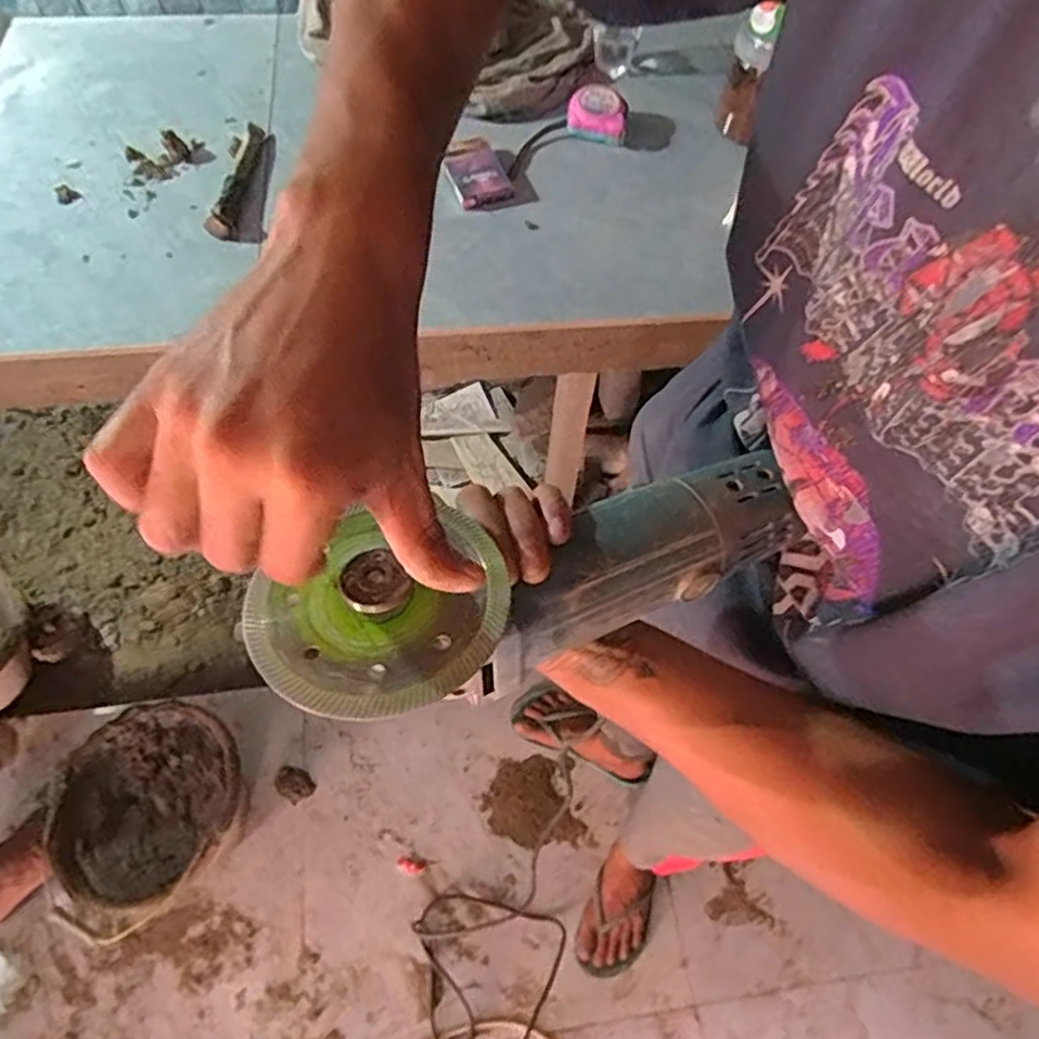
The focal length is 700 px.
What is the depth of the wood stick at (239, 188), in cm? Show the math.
Edge pixels: (264, 130), (217, 239)
Real size ~ 12.6 cm
Size in pixels = sqrt((264 - 217)**2 + (239 - 130)**2) = 119 px
Depth = focal length * real size / size in pixels = 700 * 12.6 / 119 = 74.1 cm
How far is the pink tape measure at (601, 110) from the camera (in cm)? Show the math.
Edge pixels: (597, 83), (597, 141)
Real size ~ 6.8 cm
Size in pixels = 141 - 83 = 58 px
Depth = focal length * real size / size in pixels = 700 * 6.8 / 58 = 82.1 cm
